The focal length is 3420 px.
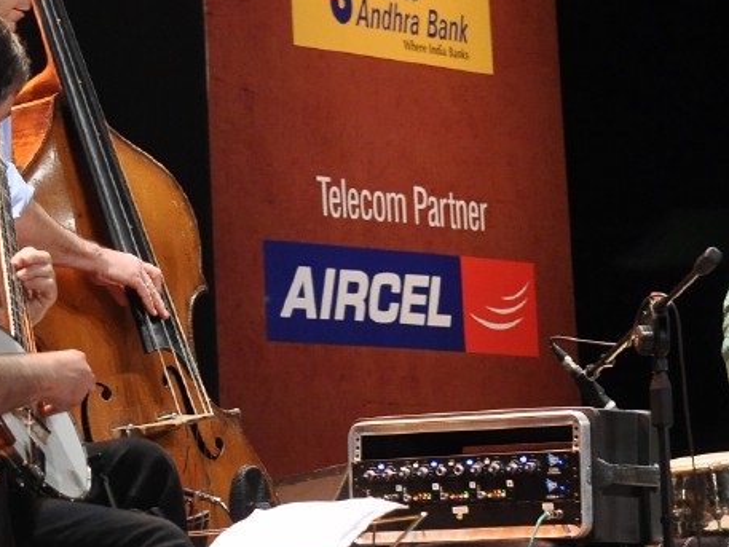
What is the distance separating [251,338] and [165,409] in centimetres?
320

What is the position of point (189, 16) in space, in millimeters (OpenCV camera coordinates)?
(-548, -802, 10743)

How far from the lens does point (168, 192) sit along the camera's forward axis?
844 centimetres

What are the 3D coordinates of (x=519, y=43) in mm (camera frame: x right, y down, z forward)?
(573, -851, 12678)

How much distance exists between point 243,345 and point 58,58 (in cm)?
307

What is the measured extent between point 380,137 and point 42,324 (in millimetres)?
4449

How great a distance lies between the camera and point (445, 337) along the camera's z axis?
468 inches

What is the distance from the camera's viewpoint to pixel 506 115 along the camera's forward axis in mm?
12540

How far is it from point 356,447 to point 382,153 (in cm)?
408

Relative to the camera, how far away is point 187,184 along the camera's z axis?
1060 centimetres

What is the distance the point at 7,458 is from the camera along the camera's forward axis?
5086mm

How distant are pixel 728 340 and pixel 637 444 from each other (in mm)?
1032

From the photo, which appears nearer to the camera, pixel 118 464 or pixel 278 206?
pixel 118 464

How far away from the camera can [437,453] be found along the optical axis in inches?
311

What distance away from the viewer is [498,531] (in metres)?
7.66

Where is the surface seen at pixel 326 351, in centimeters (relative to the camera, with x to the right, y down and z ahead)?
(-13, 26, 1132)

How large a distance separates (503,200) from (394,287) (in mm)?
837

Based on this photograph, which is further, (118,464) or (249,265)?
(249,265)

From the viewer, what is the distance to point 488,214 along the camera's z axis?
12291 mm

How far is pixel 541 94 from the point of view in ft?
41.8

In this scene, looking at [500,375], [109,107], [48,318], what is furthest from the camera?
[500,375]

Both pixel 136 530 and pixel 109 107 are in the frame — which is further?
pixel 109 107

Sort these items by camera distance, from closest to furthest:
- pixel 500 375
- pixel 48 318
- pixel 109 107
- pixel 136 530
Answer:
pixel 136 530 → pixel 48 318 → pixel 109 107 → pixel 500 375
